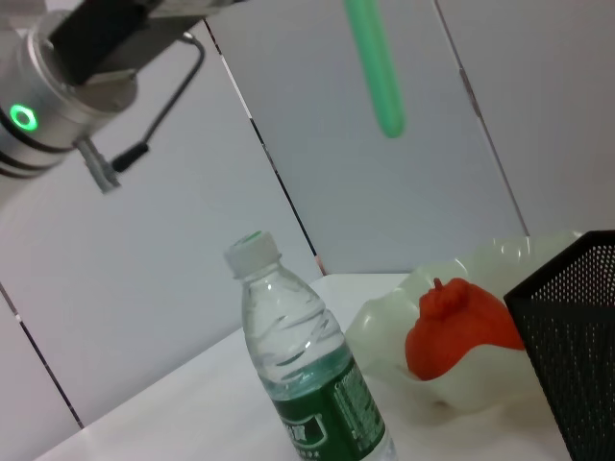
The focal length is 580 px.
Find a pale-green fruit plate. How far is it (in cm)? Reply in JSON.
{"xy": [384, 327], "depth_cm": 52.2}
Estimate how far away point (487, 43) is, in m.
0.516
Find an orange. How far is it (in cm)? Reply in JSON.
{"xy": [452, 327], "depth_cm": 42.9}
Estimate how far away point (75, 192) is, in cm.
77.8
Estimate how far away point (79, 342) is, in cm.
78.0
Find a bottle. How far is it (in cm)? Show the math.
Pixel: (307, 375)
Opposite edges: (259, 377), (344, 337)
Size in pixels = sqrt((344 - 259)^2 + (377 - 337)^2) = 94 px
Actual size ≈ 5.9 cm
Depth = focal length * actual size / size in pixels = 580 * 5.9 / 94 = 36.4 cm
